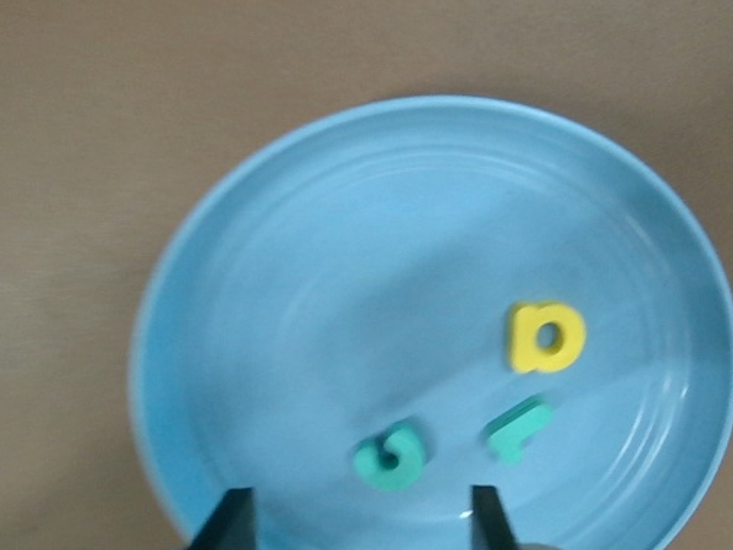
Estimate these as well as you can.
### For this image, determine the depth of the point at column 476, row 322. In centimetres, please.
Around 19.3 centimetres.

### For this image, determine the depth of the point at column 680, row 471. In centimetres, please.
Around 19.0 centimetres.

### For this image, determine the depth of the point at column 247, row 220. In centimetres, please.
Around 17.9 centimetres.

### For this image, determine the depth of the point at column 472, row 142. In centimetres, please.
Around 17.2 centimetres.

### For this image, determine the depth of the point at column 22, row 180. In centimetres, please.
Around 19.1 centimetres.

